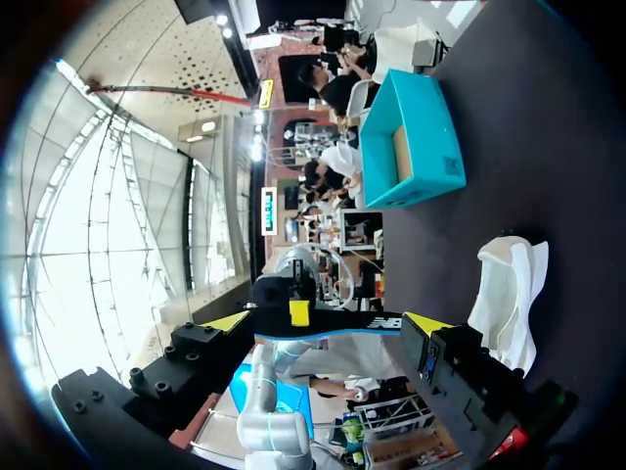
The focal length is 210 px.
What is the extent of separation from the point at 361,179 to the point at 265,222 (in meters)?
5.425

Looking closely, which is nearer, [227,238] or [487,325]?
[487,325]

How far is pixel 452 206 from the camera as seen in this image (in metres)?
0.423

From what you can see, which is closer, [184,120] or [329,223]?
[329,223]

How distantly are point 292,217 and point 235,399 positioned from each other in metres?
6.188

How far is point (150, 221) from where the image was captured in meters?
3.748

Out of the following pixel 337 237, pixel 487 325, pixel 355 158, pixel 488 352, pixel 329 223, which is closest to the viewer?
pixel 488 352

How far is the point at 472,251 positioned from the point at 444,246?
0.364 feet

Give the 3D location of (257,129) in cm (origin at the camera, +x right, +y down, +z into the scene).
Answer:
(-225.5, -359.9, 571.2)

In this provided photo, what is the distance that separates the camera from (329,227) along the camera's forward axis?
10.262ft

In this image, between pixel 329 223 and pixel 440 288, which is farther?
pixel 329 223

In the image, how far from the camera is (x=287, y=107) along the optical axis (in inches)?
206.16

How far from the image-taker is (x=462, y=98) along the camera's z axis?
297 millimetres

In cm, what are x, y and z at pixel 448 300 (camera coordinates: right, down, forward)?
(30.7, 15.0, 44.3)

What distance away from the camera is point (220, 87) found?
14.265 feet

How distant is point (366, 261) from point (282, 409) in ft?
6.532

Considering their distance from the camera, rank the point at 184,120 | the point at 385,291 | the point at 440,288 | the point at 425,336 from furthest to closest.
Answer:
the point at 184,120 > the point at 385,291 > the point at 440,288 > the point at 425,336

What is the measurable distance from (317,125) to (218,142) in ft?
11.200

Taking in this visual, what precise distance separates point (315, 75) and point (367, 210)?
1666mm

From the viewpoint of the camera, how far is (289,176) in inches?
264.40

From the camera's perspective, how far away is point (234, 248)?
672.6cm

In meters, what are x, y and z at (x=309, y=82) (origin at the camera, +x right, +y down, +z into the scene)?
(-0.158, -1.406, 1.434)

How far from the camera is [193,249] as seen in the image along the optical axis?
5.324 metres
